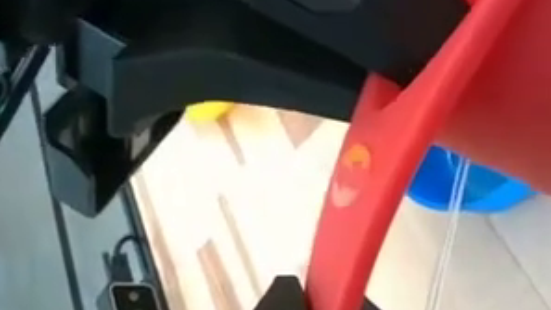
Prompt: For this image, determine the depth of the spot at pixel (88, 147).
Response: 15.6 cm

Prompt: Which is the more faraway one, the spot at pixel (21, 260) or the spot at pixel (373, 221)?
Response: The spot at pixel (21, 260)

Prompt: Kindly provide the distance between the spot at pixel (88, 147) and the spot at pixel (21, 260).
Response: 277.5 cm

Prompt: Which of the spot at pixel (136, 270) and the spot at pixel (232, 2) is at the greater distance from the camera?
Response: The spot at pixel (136, 270)

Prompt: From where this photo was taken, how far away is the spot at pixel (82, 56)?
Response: 12.8 cm

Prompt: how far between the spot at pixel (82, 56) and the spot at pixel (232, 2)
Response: 3.4 cm

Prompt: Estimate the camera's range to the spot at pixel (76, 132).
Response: 15.3 cm

